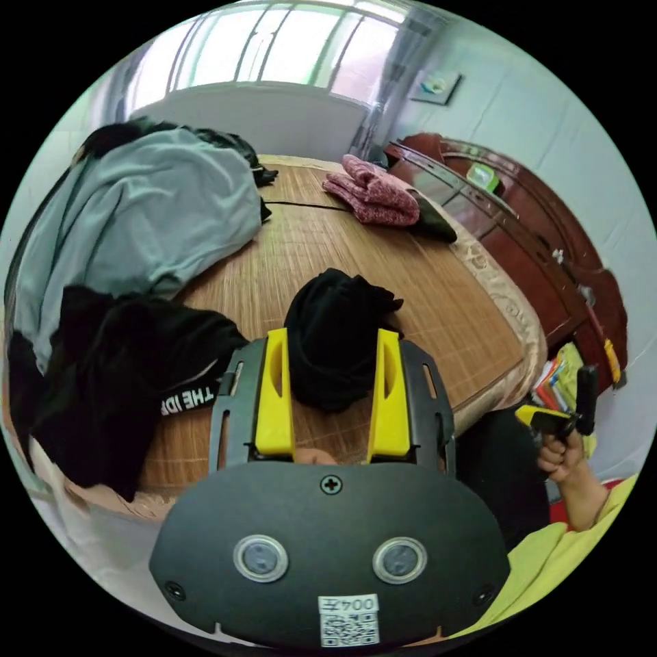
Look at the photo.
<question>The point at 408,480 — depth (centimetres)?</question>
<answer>About 4.5 centimetres.</answer>
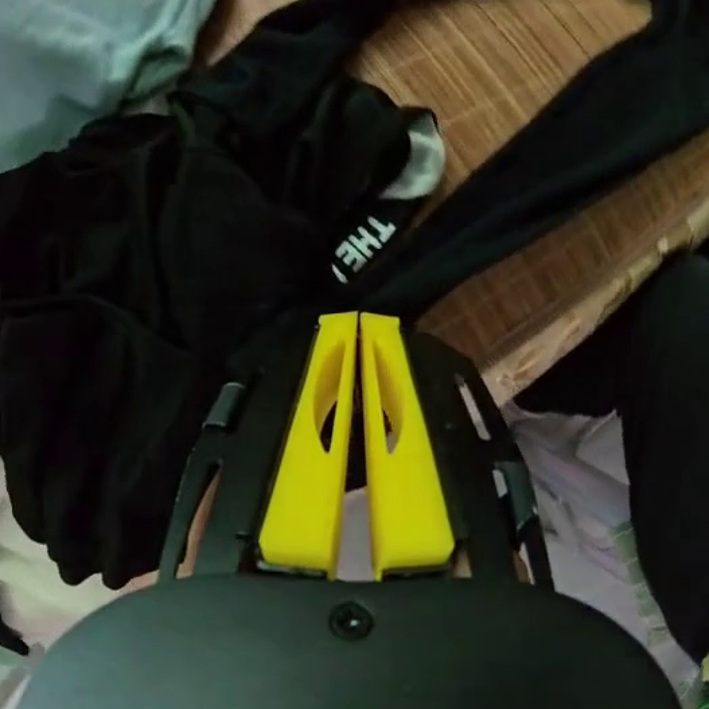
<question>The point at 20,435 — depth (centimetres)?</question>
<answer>About 18.6 centimetres.</answer>
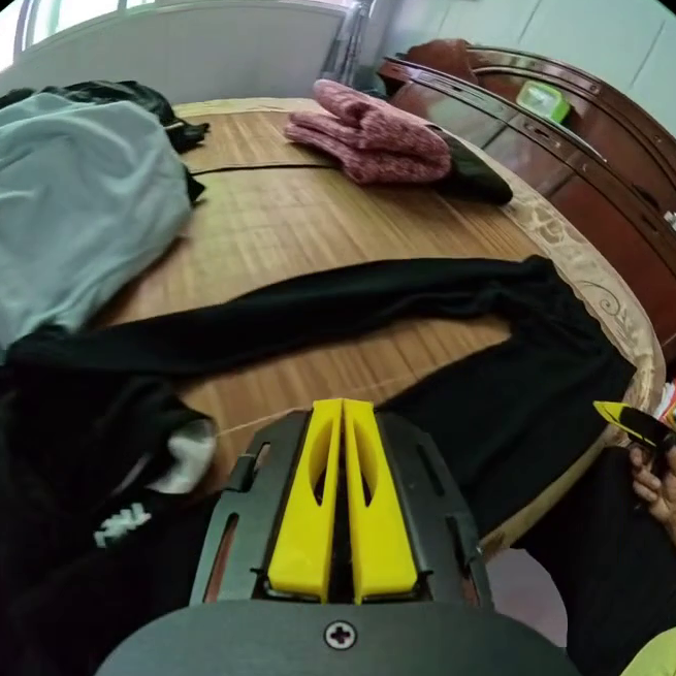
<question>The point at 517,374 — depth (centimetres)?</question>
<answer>About 37.0 centimetres.</answer>
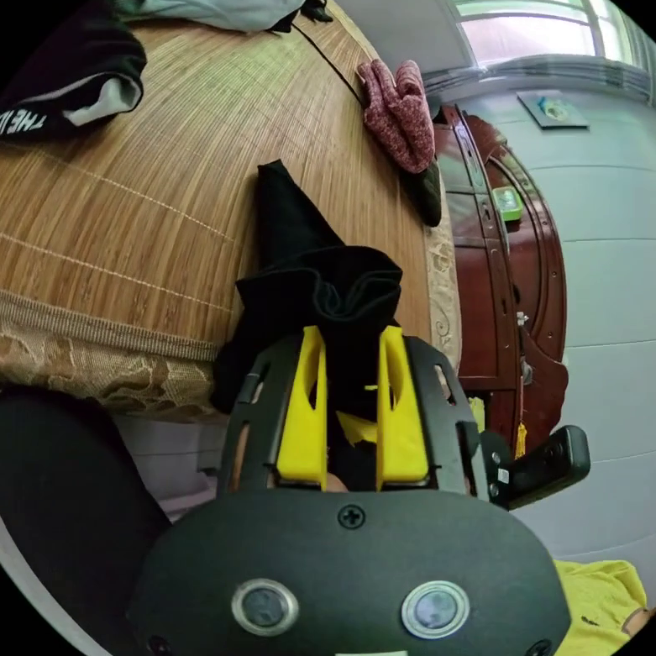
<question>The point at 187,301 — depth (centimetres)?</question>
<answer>About 17.9 centimetres.</answer>
